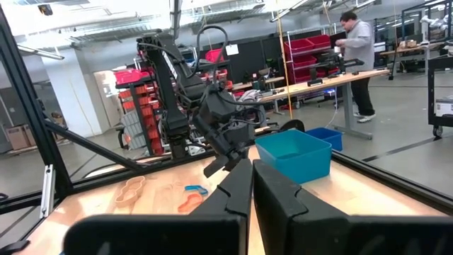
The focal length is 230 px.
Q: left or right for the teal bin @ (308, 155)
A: From what I can see, right.
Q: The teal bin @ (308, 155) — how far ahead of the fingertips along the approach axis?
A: 33.4 cm in the pointing direction.
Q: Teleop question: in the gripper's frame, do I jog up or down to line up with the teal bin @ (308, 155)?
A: It's down in the gripper's frame.
